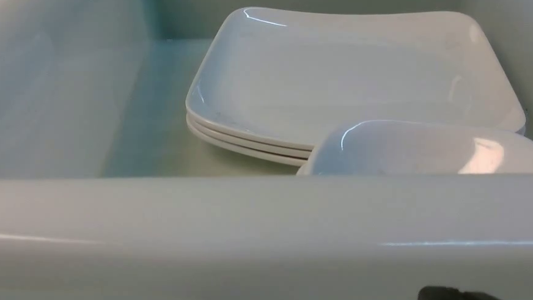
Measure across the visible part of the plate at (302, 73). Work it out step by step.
True size ~ 23.7 cm
Opposite edges: (195, 77), (509, 83)
Size in pixels = sqrt((509 - 195)**2 + (83 - 77)**2) = 314 px
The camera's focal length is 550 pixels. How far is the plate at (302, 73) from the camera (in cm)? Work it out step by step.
Distance from the camera = focal length * true size / size in pixels = 550 * 23.7 / 314 = 41.5 cm
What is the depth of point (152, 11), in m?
0.568
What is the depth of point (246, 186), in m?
0.137
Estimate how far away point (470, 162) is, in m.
0.305
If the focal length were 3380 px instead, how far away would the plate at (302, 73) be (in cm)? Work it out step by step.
Distance from the camera = focal length * true size / size in pixels = 3380 * 23.7 / 314 = 255.1 cm
